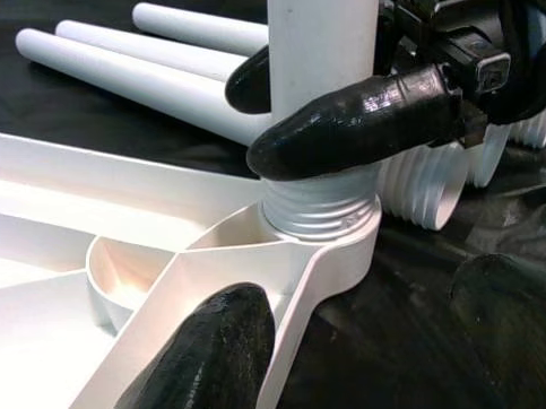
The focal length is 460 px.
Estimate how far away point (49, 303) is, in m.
0.161
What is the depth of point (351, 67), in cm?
14.5
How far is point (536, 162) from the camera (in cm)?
26.1
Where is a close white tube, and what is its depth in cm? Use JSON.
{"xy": [192, 98], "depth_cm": 25.7}
